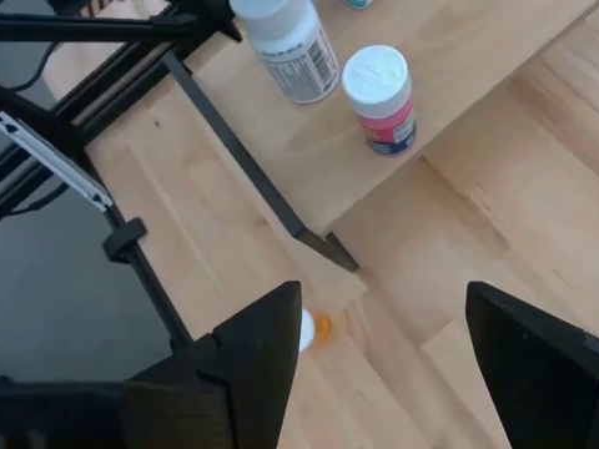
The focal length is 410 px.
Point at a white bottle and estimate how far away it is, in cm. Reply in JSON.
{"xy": [287, 46], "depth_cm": 26.7}
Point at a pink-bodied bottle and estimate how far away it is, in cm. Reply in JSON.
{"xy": [379, 96], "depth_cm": 22.7}
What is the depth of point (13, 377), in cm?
148.0
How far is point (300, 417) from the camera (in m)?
0.417
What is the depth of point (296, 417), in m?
0.418
